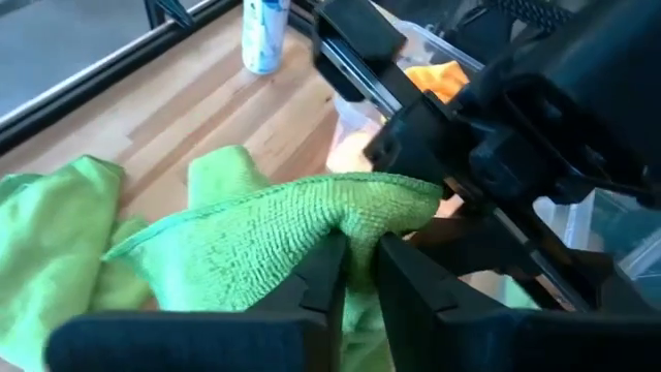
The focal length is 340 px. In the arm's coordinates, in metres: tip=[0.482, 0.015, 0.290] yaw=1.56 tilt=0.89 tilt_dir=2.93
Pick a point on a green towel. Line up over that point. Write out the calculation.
Green towel: pixel (355, 240)
Spot straight below the gripper: (363, 247)
Error right in the image ≈ -0.006 m
Error up in the image ≈ -0.002 m
Image right, in the arm's axes = (cos(yaw), sin(yaw)) = (cos(1.56), sin(1.56)) = (0.011, 1.000)
Image up, in the arm's axes = (-sin(yaw), cos(yaw)) = (-1.000, 0.011)
Move = error right × image right + error up × image up = -0.006 × (0.011, 1.000) + (-0.002) × (-1.000, 0.011) = (0.002, -0.006) m
New position = tip + move = (0.482, 0.015) + (0.002, -0.006) = (0.484, 0.009) m
Length of the move = √(0.002² + (-0.006)²) = 0.006 m
Lined up already (within 0.02 m)? 0.006 < 0.02, so yes
